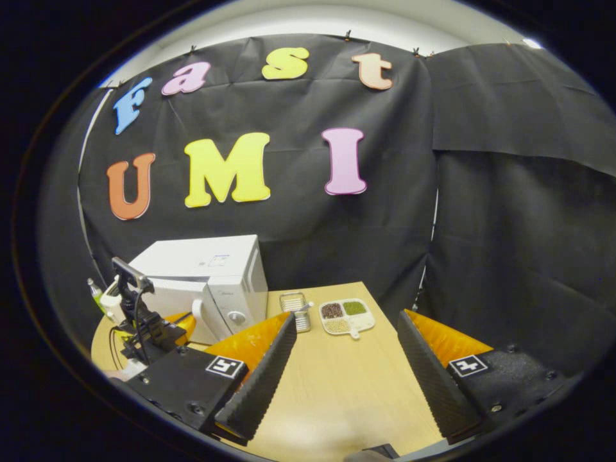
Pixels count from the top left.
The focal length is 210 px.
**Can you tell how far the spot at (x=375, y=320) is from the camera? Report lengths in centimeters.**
55.0

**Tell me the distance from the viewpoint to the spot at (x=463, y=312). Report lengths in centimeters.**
67.3

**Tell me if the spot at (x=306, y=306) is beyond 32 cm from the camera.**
Yes.

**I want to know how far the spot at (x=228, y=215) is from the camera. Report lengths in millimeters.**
799

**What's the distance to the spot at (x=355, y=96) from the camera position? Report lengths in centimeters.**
67.7

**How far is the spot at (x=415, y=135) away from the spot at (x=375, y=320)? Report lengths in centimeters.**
88.2

